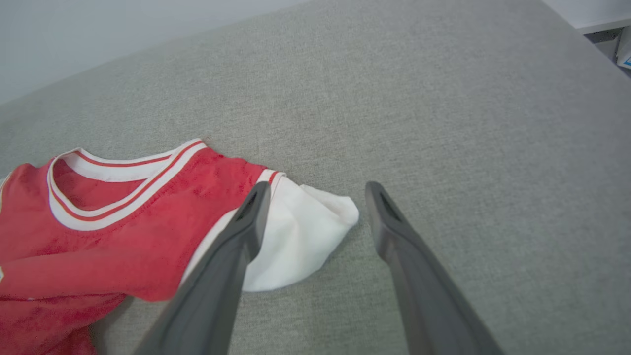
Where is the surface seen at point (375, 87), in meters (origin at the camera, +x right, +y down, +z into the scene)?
(0.053, -0.076, 0.210)

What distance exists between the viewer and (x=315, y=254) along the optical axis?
0.14 metres

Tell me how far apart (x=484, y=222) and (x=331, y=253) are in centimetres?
9.8

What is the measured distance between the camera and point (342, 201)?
0.16 metres

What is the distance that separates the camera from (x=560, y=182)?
0.495ft

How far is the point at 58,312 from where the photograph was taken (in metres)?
0.13

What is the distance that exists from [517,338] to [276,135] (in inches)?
7.96

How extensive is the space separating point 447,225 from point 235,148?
0.17m

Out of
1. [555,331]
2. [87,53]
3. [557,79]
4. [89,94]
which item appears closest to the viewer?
[555,331]

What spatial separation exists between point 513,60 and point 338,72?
153 millimetres

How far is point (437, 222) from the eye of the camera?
15.2 cm

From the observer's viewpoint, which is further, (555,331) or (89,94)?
(89,94)

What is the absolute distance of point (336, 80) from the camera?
0.22 m

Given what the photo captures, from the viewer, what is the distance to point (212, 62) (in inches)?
10.78

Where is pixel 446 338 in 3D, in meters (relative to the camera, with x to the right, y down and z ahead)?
(0.031, 0.038, 0.055)

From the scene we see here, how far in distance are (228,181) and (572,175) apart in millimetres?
236

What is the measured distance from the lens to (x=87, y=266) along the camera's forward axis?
0.421ft

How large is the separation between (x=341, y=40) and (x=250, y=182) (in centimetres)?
18.2

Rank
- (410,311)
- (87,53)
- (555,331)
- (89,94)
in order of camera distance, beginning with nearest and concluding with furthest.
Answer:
(410,311) → (555,331) → (89,94) → (87,53)

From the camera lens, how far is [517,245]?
0.459 feet

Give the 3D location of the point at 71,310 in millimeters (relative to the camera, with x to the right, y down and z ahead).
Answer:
(-147, 82, 136)

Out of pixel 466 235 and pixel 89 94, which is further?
pixel 89 94

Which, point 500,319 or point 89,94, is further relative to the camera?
point 89,94
